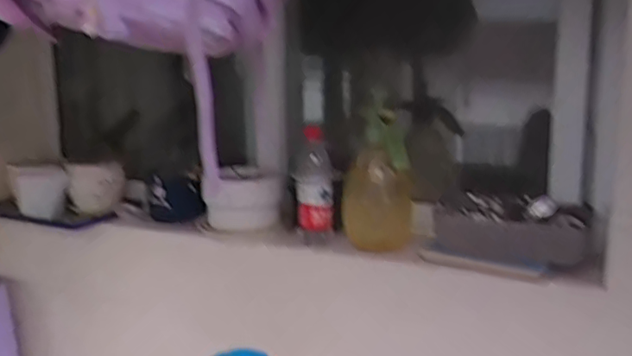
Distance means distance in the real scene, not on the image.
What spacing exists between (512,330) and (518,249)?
0.200m

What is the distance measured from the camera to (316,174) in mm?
1147

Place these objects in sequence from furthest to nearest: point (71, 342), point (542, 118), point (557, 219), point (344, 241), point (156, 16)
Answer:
point (542, 118) > point (71, 342) > point (344, 241) > point (557, 219) > point (156, 16)

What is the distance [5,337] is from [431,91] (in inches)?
64.04

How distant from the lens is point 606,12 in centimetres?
101.8

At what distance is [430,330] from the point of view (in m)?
1.229

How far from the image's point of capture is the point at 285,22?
134.6 centimetres

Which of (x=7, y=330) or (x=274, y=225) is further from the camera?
(x=7, y=330)

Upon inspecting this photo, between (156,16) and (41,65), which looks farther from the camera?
(41,65)

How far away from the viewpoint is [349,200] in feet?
3.782

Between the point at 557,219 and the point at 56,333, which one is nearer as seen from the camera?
the point at 557,219

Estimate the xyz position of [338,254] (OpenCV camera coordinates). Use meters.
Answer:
(0.043, 0.150, 1.205)

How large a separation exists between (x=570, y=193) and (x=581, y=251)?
24.6cm

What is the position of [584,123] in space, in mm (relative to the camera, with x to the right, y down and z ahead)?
(473, -97, 1080)

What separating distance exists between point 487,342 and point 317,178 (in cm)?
46.5

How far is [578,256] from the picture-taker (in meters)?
1.036

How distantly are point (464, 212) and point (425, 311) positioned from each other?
0.221 meters

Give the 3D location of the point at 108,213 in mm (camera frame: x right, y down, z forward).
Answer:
(-474, 82, 1398)

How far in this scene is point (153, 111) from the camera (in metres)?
1.699

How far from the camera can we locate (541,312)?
108.3 centimetres

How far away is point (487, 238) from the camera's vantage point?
107.7 centimetres

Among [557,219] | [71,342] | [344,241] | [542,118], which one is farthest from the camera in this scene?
[542,118]

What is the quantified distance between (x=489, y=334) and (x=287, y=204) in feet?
1.564
